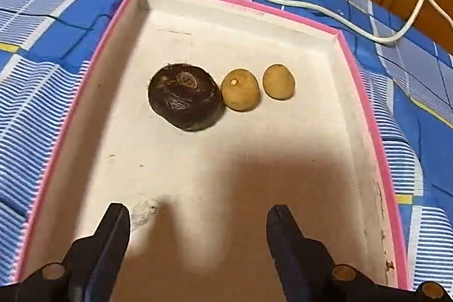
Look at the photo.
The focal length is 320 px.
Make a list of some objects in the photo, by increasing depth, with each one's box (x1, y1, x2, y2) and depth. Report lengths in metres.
1. dark brown mushroom: [148, 63, 225, 131]; 0.177 m
2. small yellow-brown round fruit: [220, 69, 260, 111]; 0.194 m
3. small yellow-brown round fruit: [262, 64, 295, 100]; 0.215 m

